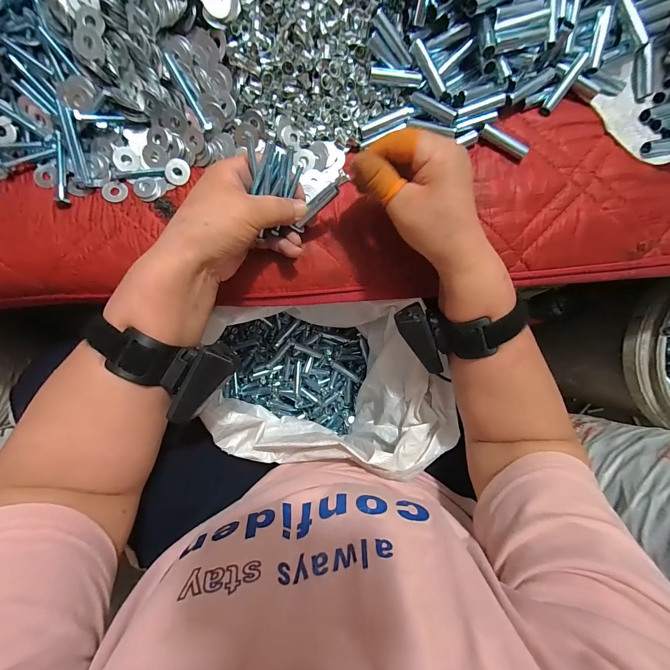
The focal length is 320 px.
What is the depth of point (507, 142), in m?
0.297
